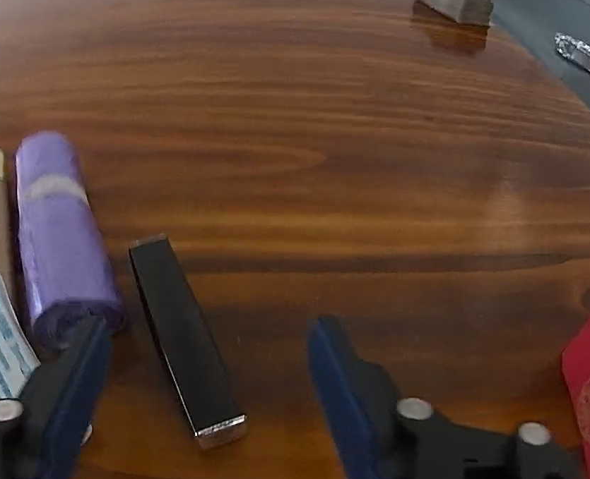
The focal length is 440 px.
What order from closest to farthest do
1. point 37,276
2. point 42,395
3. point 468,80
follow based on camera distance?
point 42,395, point 37,276, point 468,80

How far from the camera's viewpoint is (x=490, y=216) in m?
0.217

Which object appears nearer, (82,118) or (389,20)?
(82,118)

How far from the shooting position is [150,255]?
15.5 centimetres

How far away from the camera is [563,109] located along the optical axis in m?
0.327

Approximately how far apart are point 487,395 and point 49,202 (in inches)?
7.35

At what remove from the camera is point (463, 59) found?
0.366 m

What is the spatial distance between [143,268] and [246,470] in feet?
0.261

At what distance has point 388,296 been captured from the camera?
0.580 ft

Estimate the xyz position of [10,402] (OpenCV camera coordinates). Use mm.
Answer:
(-52, 32, 66)

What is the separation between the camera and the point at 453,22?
0.451 m

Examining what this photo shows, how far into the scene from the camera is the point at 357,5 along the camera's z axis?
0.447m

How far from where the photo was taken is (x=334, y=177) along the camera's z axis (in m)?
0.225

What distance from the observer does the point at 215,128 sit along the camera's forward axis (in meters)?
0.246

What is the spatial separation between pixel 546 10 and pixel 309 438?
5.430 feet

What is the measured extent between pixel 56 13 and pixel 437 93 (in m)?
0.424

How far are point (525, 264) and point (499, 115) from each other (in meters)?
0.151

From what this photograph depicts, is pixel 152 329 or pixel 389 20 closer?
pixel 152 329

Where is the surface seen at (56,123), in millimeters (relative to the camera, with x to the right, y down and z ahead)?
(-150, -75, 240)

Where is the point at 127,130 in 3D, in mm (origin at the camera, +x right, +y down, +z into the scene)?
(-98, -65, 240)

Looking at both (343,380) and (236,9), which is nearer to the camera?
(343,380)

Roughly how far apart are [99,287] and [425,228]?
0.487ft

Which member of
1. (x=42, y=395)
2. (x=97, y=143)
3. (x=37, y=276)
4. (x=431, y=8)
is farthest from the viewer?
(x=431, y=8)
